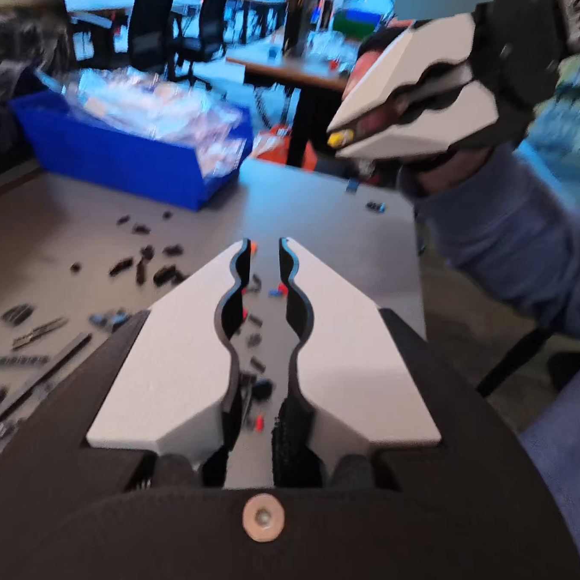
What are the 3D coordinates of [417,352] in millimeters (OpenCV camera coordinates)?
(30, 14, 84)

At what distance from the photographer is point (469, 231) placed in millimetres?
342

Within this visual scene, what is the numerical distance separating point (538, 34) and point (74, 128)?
0.49 m

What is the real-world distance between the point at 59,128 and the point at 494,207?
53.2 centimetres

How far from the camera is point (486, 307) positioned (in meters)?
1.66

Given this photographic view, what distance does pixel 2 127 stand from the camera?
1.526 feet

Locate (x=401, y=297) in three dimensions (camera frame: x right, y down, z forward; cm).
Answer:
(13.4, 0.7, 43.3)

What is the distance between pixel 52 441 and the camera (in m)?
0.06

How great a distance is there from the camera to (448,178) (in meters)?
0.30

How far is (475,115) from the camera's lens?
0.20 metres

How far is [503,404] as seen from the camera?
1272mm

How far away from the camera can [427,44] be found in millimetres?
177

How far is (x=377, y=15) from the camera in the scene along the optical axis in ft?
8.23

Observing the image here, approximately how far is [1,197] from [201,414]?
21.97 inches

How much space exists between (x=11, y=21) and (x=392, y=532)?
2.248ft

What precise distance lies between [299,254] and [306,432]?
6.2 centimetres

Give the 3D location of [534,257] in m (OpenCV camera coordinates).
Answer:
(0.241, -0.033, 0.360)

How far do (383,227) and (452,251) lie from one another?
0.19 m
